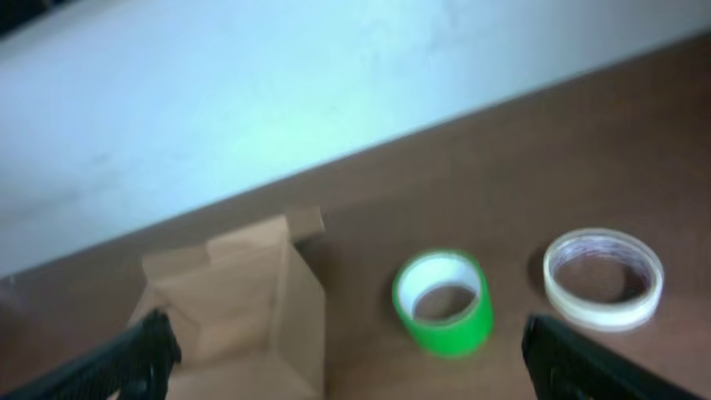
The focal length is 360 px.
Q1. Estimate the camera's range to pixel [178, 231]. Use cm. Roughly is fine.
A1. 69 cm

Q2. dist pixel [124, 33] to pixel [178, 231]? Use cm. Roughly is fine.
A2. 35 cm

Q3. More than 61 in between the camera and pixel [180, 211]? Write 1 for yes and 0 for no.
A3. 0

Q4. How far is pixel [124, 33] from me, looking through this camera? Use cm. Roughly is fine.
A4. 55 cm

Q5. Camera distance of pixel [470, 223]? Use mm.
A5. 444 mm

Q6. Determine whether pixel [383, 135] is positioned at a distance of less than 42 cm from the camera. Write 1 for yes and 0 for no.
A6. 0

